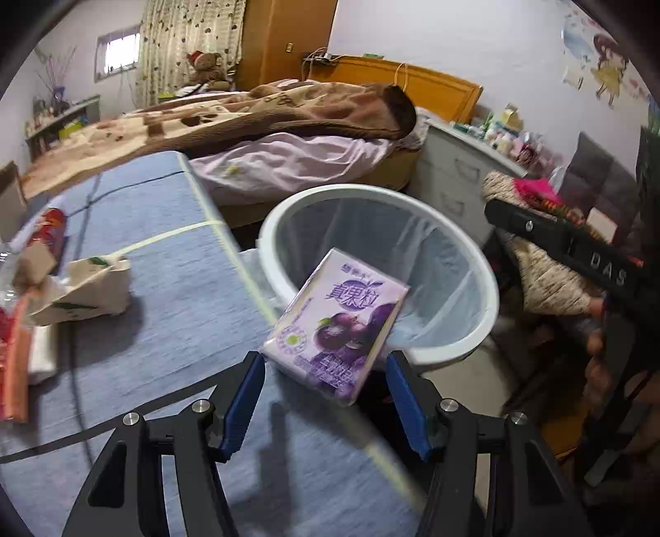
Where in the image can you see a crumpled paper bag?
[83,289]

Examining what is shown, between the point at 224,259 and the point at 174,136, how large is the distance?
0.693 m

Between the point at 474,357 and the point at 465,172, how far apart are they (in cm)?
63.1

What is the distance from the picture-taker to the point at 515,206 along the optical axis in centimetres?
11.6

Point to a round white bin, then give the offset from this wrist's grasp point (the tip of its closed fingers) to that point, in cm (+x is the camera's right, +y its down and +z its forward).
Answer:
(491, 298), offset (15.9, -2.7, 7.8)

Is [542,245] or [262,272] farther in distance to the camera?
[262,272]

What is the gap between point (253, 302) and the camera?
17.4cm

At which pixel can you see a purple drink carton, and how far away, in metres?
[338, 322], 0.124 metres

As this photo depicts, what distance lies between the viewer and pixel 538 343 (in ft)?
2.525

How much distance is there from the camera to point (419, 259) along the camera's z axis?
1.093ft

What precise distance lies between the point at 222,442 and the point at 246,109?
1090mm

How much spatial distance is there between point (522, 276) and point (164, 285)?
1.991ft

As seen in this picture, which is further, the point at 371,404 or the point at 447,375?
the point at 447,375

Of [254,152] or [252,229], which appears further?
[252,229]

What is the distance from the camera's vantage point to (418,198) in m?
0.881

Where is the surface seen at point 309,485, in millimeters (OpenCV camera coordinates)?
(-9, 101, 102)

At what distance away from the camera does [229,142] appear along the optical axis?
1.660ft

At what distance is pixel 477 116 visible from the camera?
0.841 meters

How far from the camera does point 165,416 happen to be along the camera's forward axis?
110mm

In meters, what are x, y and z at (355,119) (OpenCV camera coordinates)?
(0.095, -0.574, 0.713)

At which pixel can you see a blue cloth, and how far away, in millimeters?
(173, 289), 168 millimeters
